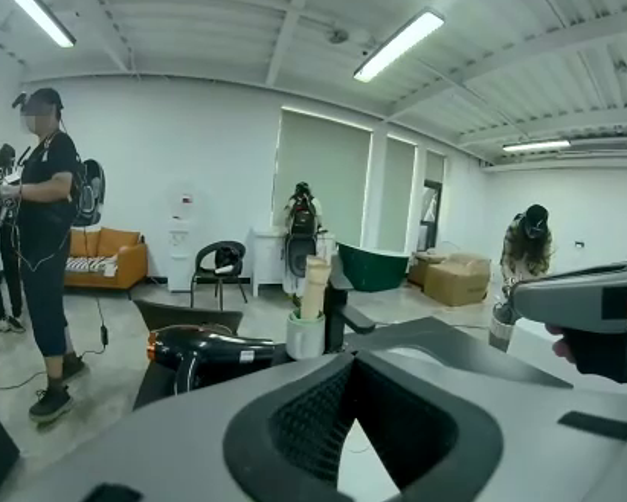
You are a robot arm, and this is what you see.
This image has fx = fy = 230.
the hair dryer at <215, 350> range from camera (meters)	0.38
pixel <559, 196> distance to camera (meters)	2.78
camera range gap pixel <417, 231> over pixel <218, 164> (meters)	1.25
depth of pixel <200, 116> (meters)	2.50
